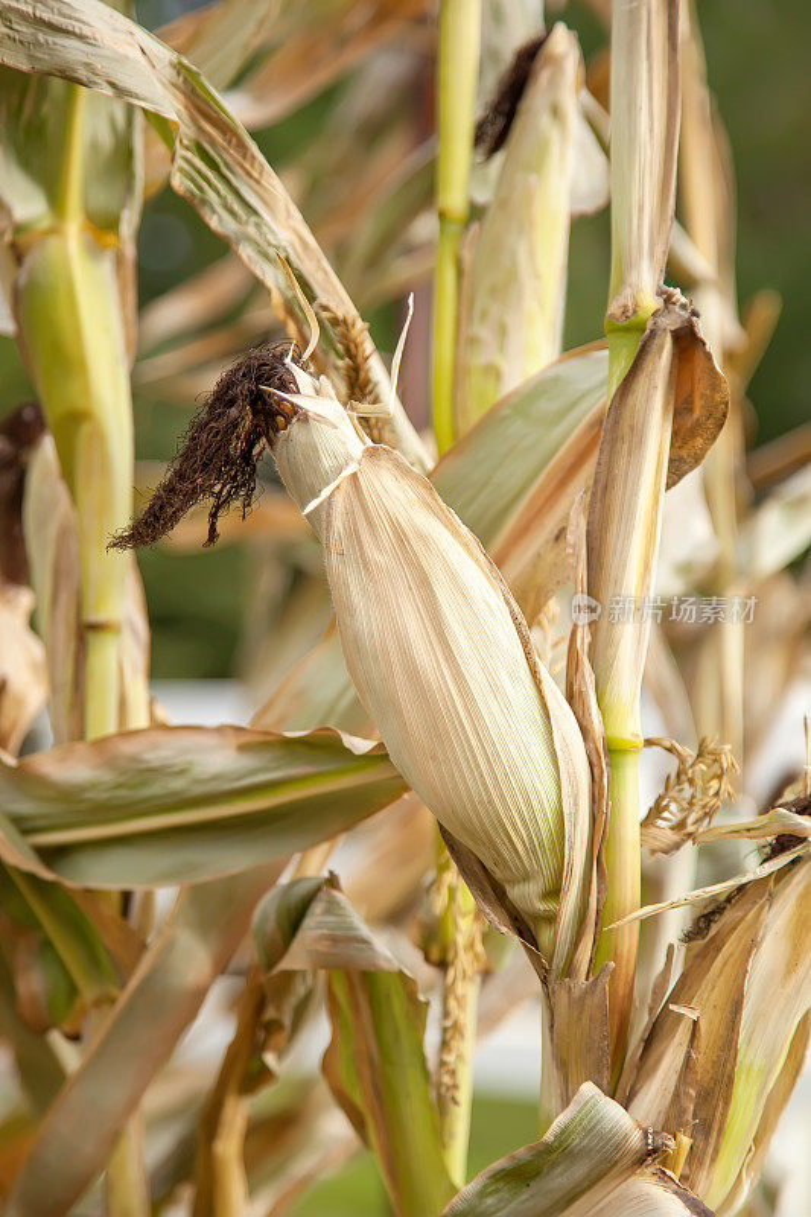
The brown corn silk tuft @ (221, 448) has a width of 2.9 cm.
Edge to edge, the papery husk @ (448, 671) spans 6.2 cm.
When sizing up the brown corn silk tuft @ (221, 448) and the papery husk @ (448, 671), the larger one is the papery husk.
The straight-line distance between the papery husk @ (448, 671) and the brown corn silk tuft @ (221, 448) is 12.1 cm.
